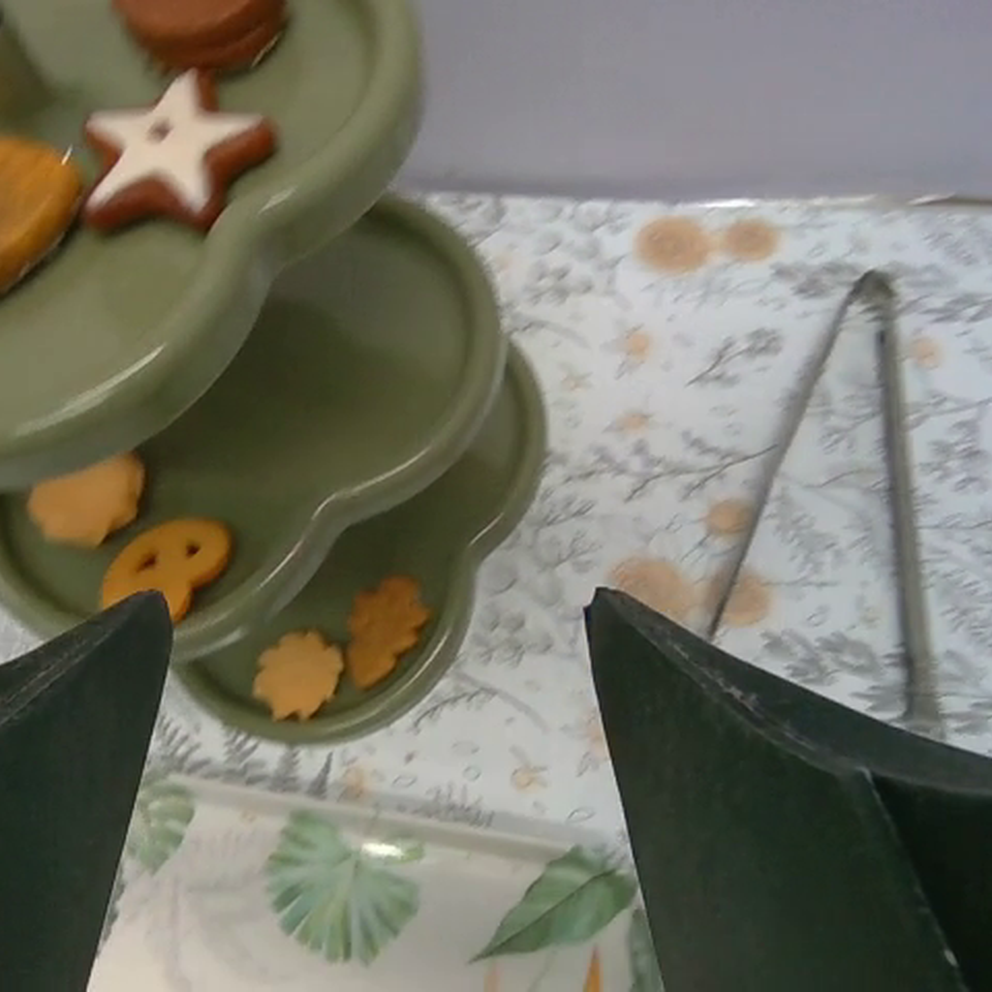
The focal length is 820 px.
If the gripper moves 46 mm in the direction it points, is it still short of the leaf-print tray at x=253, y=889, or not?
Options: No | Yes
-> No
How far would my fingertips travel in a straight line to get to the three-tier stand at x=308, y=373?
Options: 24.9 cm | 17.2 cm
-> 17.2 cm
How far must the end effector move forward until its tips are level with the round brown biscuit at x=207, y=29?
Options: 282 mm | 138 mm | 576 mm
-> 138 mm
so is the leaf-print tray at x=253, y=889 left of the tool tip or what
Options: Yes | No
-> Yes
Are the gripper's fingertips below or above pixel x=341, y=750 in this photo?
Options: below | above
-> above
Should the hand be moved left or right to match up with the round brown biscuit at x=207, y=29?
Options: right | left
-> left
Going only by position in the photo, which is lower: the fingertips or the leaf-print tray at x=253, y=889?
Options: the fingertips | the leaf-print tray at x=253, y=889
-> the leaf-print tray at x=253, y=889
